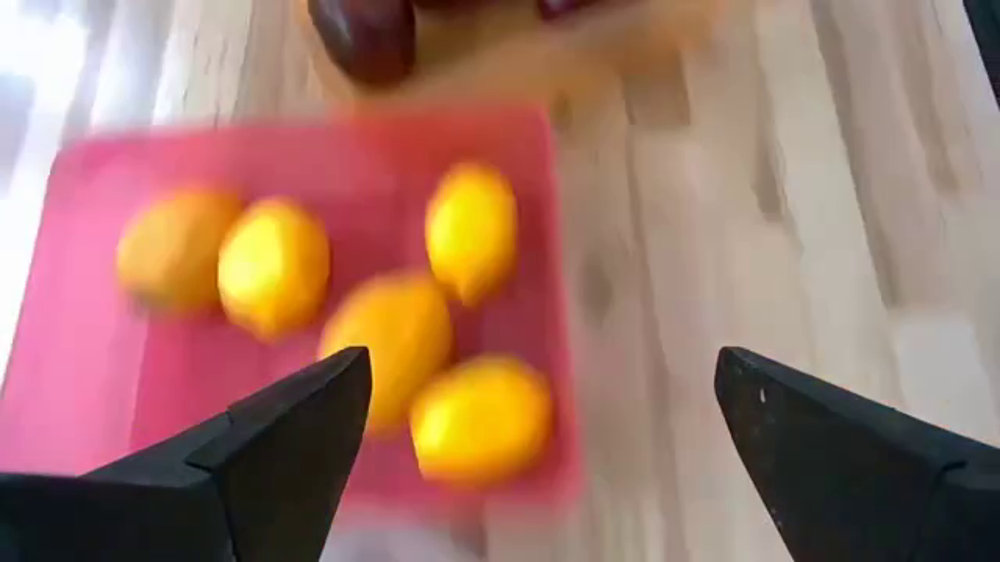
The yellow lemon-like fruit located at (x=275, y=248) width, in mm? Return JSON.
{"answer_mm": 56}
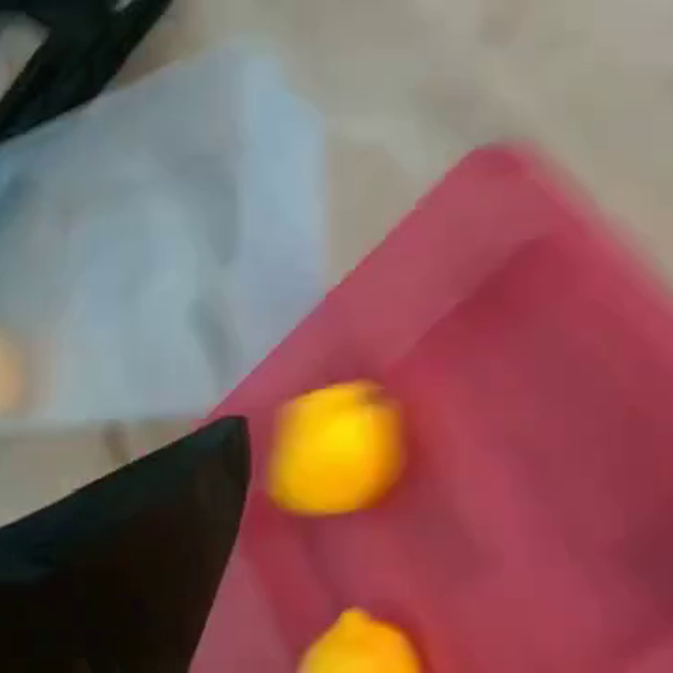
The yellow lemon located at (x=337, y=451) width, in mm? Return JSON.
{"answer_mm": 56}
